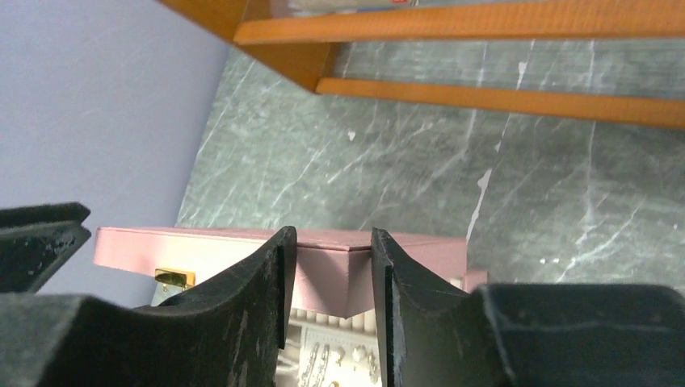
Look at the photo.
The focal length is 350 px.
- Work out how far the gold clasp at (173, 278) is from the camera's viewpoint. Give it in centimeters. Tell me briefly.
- The gold clasp at (173, 278) sits 19.7 cm from the camera.
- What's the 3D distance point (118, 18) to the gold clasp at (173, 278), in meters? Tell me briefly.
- From point (118, 18) to the gold clasp at (173, 278) it is 0.495 m.
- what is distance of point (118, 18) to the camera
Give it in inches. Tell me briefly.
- The distance from the camera to point (118, 18) is 20.0 in.
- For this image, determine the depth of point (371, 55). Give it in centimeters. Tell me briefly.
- Point (371, 55) appears at a camera distance of 45.7 cm.
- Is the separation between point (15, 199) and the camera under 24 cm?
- no
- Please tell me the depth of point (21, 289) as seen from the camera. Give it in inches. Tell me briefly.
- The camera sees point (21, 289) at a depth of 7.0 in.
